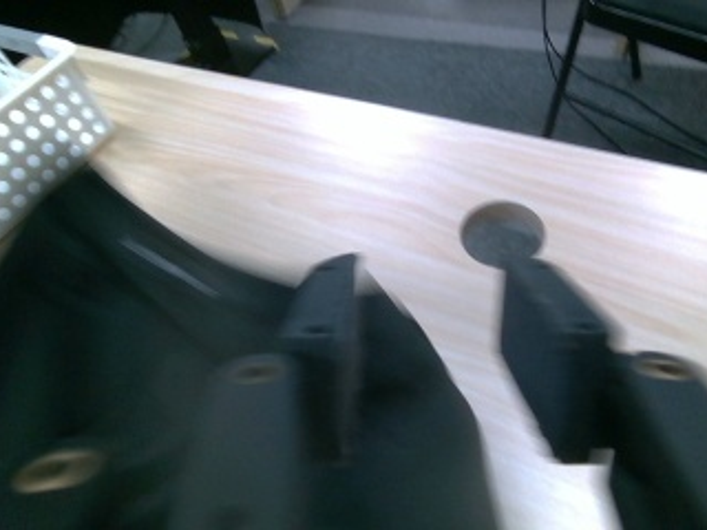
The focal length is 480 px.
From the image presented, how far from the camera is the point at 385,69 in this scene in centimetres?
145.5

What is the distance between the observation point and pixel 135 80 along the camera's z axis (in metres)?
0.467

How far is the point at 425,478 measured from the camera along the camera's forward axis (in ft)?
0.691

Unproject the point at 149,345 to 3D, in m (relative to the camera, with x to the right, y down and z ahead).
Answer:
(-0.116, 0.046, 0.283)

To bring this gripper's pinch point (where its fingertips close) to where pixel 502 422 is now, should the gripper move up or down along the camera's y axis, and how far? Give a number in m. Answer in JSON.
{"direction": "down", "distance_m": 0.068}

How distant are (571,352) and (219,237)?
288 millimetres

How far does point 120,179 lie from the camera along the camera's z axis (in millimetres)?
386

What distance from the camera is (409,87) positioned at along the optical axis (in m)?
1.380

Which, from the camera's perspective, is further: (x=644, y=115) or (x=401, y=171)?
(x=644, y=115)

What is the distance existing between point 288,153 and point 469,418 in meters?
0.233

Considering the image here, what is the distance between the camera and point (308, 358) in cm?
7.6

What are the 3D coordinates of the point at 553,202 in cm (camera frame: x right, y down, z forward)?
(12.3, -3.9, 28.6)

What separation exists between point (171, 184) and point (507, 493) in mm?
307

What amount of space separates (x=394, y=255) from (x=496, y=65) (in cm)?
127.3

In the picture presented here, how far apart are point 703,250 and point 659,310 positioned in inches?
1.88

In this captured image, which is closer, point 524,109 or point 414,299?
point 414,299

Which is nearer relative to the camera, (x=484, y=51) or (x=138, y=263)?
(x=138, y=263)

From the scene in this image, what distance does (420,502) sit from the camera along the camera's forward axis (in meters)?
0.205

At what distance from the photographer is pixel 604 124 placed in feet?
3.719

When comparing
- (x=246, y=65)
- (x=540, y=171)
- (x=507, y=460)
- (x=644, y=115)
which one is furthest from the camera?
(x=246, y=65)

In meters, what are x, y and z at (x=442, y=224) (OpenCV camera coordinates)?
(0.056, -0.025, 0.294)

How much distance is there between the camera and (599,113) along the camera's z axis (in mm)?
1155

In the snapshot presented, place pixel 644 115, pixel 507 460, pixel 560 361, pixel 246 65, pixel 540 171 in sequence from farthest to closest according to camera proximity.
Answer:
pixel 246 65 > pixel 644 115 > pixel 540 171 > pixel 507 460 > pixel 560 361

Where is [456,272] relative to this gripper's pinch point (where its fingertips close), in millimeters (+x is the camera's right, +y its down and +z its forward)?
(42, -2, 162)

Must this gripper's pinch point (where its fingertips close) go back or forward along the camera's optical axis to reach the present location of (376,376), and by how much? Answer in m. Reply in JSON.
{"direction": "forward", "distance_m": 0.129}

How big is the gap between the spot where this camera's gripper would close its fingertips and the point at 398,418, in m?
0.134

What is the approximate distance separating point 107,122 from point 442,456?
0.375m
